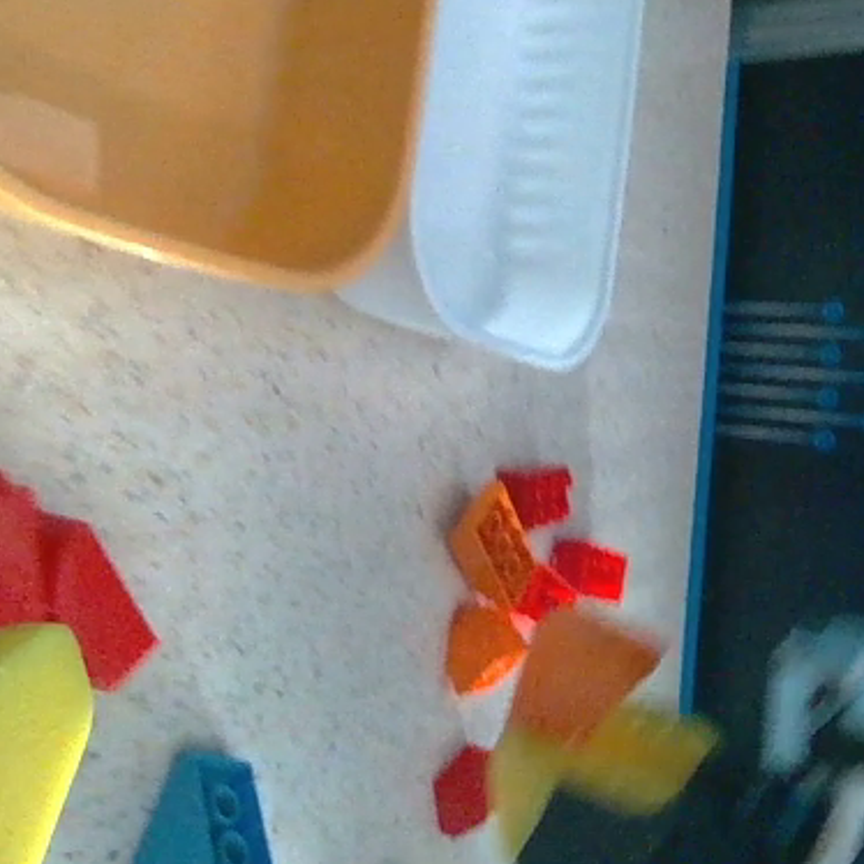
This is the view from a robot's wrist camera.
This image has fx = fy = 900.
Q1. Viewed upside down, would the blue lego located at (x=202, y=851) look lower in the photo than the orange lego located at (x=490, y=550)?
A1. no

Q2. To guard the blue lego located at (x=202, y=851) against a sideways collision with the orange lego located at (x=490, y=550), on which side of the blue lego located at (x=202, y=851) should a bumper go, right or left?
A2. right

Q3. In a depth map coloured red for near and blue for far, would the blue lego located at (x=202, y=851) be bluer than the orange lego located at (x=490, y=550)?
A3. no

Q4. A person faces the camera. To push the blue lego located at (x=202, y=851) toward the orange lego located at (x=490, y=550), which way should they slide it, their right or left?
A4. left

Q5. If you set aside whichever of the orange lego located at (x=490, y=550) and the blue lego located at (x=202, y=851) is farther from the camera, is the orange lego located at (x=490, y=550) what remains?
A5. no

